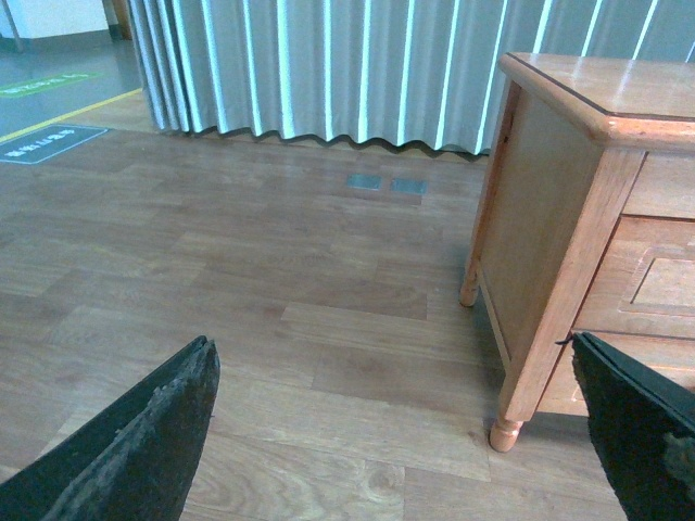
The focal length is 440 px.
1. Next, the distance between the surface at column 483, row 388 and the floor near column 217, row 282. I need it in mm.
619mm
